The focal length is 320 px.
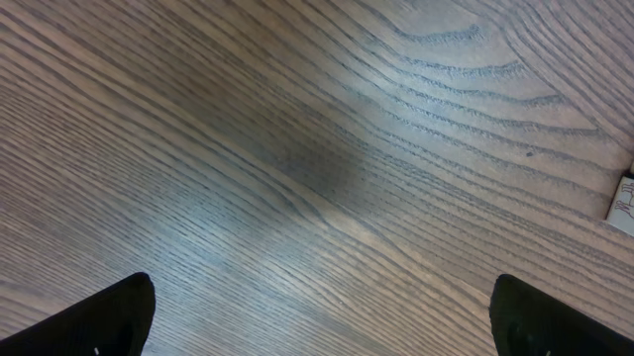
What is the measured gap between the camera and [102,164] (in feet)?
0.605

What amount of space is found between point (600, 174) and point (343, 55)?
0.553 feet

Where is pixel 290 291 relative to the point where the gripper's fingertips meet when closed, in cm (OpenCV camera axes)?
(-1.7, 4.1, 11.9)

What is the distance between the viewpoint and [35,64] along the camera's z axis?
167mm

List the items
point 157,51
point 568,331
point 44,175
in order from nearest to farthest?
1. point 568,331
2. point 157,51
3. point 44,175

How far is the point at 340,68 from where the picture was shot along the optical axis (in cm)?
16.9

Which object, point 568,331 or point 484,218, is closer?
point 568,331

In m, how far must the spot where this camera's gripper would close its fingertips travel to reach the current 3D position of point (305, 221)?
0.102

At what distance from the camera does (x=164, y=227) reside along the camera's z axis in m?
0.198

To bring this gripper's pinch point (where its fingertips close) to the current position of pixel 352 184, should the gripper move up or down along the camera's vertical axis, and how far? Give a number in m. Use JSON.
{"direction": "up", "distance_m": 0.030}

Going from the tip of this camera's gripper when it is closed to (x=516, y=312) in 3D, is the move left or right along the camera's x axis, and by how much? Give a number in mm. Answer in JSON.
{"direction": "right", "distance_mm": 51}

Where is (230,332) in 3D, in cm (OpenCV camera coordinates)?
(-6.2, 10.9, 22.5)

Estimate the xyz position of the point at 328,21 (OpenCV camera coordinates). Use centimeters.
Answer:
(0.5, -7.9, 16.1)

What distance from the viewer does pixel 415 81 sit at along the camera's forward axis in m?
0.171

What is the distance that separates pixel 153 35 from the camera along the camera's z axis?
16.3 centimetres

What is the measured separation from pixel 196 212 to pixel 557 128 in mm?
215

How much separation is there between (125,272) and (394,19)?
0.222m

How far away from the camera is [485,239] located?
0.203m

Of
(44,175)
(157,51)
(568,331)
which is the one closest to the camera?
(568,331)

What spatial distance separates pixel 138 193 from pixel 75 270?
0.074 meters

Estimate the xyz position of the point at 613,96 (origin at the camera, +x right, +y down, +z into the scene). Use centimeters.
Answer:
(16.2, -4.5, 17.5)

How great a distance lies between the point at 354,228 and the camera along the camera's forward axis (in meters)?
0.199

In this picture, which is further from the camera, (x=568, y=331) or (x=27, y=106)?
(x=27, y=106)

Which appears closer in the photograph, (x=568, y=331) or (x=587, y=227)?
(x=568, y=331)

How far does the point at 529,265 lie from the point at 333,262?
129mm

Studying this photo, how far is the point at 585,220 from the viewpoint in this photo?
0.199m

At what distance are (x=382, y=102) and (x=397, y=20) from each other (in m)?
0.041
